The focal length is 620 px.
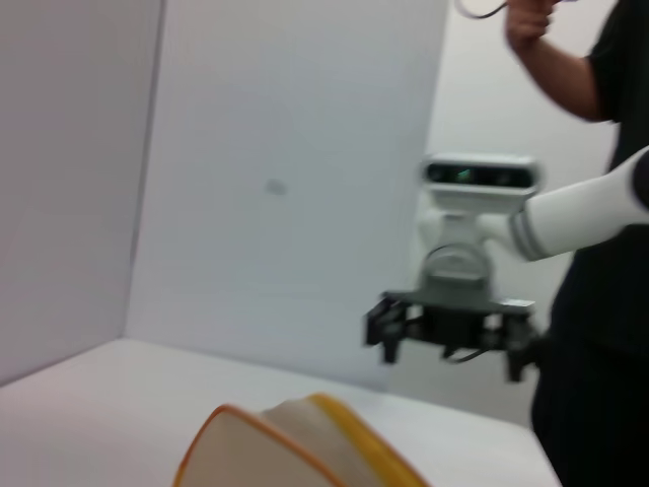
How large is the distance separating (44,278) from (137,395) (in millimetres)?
171

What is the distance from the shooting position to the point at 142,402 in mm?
686

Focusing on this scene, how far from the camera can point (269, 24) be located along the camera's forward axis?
87.7cm

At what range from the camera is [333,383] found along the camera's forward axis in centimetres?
86.8

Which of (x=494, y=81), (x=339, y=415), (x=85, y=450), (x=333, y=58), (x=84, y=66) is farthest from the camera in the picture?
(x=494, y=81)

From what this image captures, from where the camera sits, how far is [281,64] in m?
0.877

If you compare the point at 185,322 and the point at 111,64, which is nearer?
the point at 111,64

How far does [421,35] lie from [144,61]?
0.382 meters

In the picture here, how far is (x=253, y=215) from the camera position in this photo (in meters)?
0.890

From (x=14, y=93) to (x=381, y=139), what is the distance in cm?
46.1

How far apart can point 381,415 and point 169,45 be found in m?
0.592

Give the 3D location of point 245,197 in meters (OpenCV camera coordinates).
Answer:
(-0.104, -0.071, 0.891)

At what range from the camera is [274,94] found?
2.887 feet

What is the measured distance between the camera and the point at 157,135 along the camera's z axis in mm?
904

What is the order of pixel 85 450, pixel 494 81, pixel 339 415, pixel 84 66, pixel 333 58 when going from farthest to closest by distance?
1. pixel 494 81
2. pixel 333 58
3. pixel 84 66
4. pixel 85 450
5. pixel 339 415

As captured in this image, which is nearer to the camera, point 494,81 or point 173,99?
point 173,99

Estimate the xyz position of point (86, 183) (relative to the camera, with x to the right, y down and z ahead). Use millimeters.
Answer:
(-284, -78, 764)

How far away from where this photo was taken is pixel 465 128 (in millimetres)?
1698

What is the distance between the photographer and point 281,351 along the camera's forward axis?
891 mm

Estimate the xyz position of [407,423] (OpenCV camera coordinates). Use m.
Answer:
(0.109, 0.215, 0.754)

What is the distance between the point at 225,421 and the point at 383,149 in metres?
0.574

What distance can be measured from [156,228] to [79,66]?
0.271 metres

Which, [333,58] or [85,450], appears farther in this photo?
[333,58]
